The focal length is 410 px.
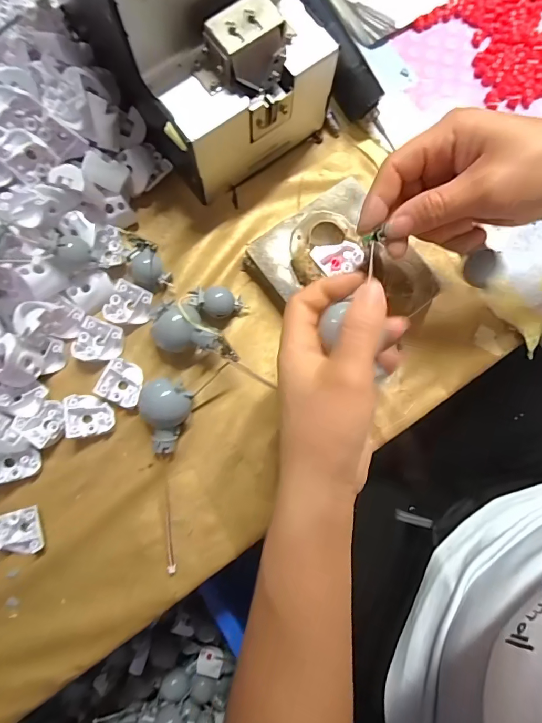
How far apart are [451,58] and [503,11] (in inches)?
2.56

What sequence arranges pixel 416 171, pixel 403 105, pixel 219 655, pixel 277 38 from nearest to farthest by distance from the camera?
pixel 416 171 → pixel 277 38 → pixel 403 105 → pixel 219 655

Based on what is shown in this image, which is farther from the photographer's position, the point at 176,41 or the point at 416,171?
the point at 176,41

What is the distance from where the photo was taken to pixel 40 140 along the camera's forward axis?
0.937 feet

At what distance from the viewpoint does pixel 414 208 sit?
0.23 m

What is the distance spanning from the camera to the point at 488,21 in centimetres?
36.8

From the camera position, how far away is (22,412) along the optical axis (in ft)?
0.98

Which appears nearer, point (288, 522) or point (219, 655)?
point (288, 522)

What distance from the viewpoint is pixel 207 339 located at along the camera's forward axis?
285 millimetres

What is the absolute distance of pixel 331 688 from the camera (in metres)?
0.22

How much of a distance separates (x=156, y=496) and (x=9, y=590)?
0.396 ft

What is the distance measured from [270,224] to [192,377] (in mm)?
140

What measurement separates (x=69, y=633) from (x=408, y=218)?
35.2 centimetres

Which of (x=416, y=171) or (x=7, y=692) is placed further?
(x=7, y=692)

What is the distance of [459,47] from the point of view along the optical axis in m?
0.37

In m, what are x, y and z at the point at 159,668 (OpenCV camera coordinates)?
(-0.133, 0.366, 0.486)

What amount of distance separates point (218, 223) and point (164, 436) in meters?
0.17

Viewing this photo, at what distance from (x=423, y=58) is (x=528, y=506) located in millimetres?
394

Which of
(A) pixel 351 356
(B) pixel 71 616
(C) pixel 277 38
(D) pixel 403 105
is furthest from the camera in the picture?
(D) pixel 403 105

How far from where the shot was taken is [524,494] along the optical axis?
33.3cm

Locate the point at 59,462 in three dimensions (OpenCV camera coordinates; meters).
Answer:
(-0.158, 0.076, 0.304)

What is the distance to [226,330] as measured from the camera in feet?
1.04

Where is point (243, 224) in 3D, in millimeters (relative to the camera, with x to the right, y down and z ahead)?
(-23, -113, 335)
